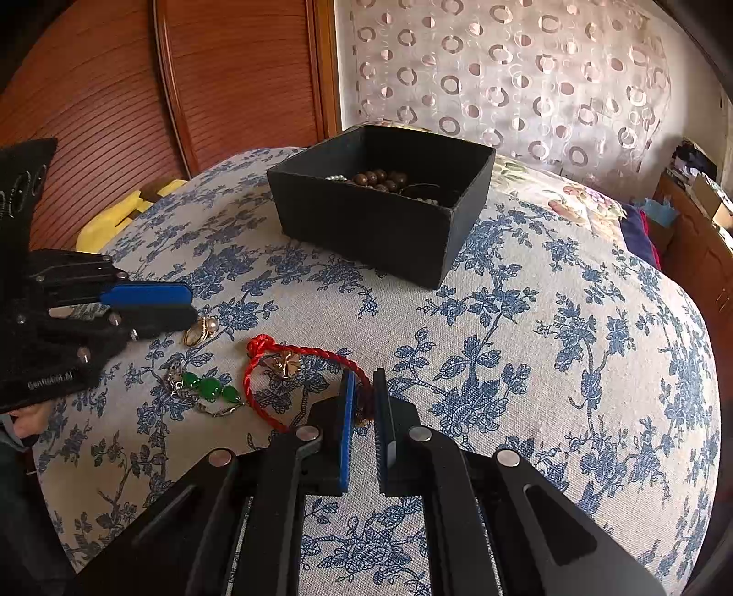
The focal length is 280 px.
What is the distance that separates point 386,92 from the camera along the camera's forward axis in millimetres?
1647

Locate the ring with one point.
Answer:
(200, 330)

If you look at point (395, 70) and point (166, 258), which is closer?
point (166, 258)

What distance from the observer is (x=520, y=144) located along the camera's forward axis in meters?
1.460

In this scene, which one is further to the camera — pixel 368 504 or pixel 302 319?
pixel 302 319

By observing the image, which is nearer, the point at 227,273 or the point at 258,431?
the point at 258,431

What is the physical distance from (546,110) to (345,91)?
1.514 metres

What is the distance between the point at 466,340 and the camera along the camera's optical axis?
14.2 cm

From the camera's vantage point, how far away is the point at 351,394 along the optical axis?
0.331ft

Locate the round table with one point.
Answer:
(573, 349)

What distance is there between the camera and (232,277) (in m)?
0.183

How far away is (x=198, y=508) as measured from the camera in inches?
1.80

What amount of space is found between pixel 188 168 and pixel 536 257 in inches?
38.29

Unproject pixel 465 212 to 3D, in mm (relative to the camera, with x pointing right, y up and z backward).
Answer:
(57, 55, -146)

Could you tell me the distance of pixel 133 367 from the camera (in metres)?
0.137

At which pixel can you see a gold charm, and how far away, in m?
(293, 367), 0.137 m

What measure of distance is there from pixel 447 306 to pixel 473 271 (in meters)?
0.037

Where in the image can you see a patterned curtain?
[504, 78]

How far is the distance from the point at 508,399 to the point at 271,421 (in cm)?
11.3

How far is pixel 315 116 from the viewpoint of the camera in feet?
3.614

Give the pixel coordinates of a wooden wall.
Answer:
[138, 92]

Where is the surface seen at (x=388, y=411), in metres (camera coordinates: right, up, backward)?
(0.008, -0.034, -0.090)

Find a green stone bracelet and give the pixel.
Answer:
(206, 387)
